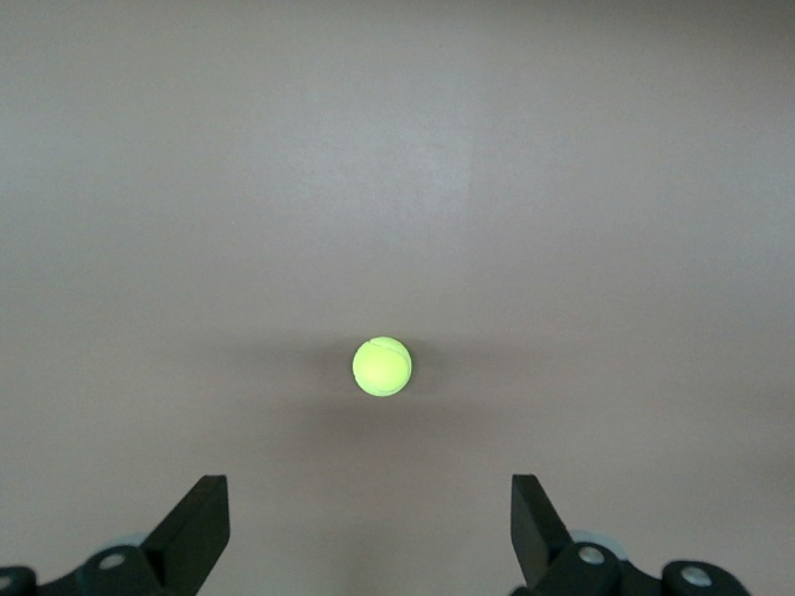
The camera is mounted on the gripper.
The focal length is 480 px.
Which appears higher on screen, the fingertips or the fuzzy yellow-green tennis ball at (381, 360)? the fuzzy yellow-green tennis ball at (381, 360)
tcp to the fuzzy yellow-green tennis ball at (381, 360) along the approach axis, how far around 0.329 meters
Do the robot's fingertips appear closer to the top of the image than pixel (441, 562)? yes
